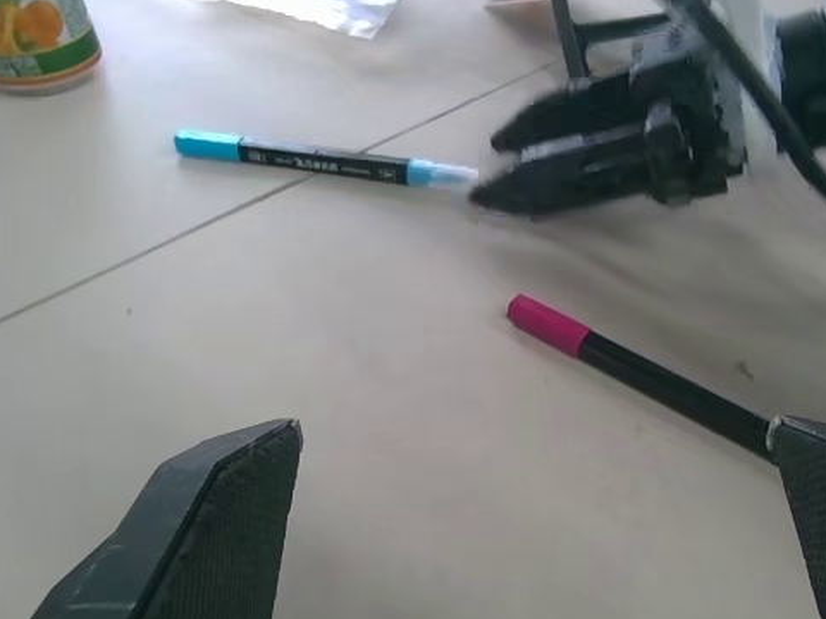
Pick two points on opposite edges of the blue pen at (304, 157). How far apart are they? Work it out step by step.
Physical size ~ 14.1 cm
Opposite edges: (174, 141), (474, 180)
Apparent size = sqrt((474 - 174)**2 + (180 - 141)**2) = 303 px
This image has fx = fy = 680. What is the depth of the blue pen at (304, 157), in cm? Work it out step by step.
Depth = focal length * physical size / apparent size = 680 * 14.1 / 303 = 31.6 cm
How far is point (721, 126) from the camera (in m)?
0.236
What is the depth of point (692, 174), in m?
0.251
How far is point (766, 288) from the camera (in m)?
0.267
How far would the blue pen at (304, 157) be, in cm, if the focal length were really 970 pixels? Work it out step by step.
Depth = focal length * physical size / apparent size = 970 * 14.1 / 303 = 45.1 cm
